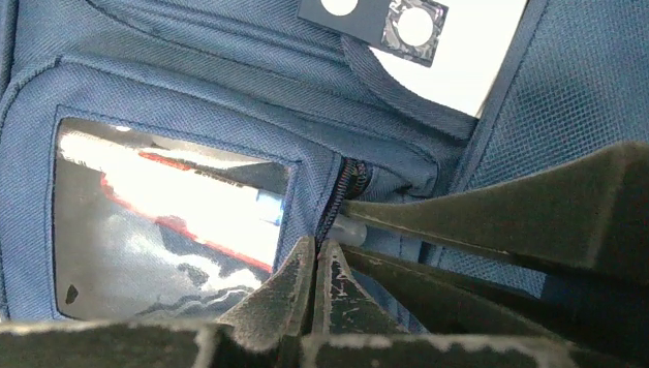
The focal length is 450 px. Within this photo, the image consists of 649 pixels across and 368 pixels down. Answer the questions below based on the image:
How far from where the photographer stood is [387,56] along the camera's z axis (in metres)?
0.177

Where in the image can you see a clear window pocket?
[173, 215]

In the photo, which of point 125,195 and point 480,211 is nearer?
point 480,211

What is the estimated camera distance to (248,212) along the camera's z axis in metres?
0.182

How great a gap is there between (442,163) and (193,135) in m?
0.105

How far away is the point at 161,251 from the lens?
19.3 cm

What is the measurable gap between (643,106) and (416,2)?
101 millimetres

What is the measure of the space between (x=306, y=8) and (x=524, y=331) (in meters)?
0.132

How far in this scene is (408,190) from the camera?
0.191 m

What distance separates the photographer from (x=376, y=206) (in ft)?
0.467

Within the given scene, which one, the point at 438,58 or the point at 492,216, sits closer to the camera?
the point at 492,216

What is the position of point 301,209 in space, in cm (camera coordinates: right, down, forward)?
(-0.8, 1.0, 17.2)

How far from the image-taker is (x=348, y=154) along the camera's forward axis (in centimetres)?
16.8

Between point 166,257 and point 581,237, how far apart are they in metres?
0.167

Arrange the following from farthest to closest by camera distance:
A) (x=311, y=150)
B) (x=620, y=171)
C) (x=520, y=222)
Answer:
1. (x=311, y=150)
2. (x=520, y=222)
3. (x=620, y=171)

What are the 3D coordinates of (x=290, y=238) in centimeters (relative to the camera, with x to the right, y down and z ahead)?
(-1.3, 2.1, 17.6)

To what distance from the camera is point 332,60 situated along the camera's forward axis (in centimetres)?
17.9

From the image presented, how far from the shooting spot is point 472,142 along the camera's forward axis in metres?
0.190
